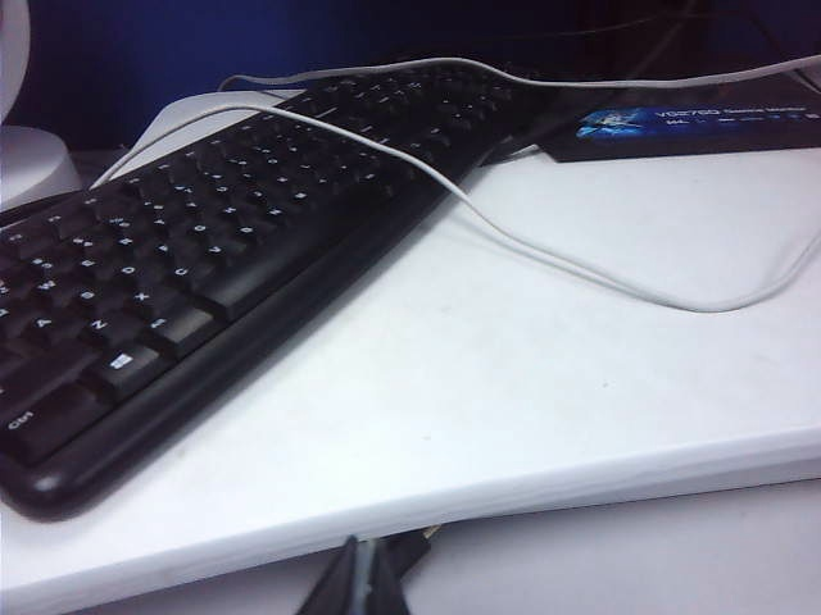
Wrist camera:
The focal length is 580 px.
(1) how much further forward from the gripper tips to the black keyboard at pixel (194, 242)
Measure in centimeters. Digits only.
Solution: 16
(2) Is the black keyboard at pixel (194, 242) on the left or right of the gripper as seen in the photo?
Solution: left
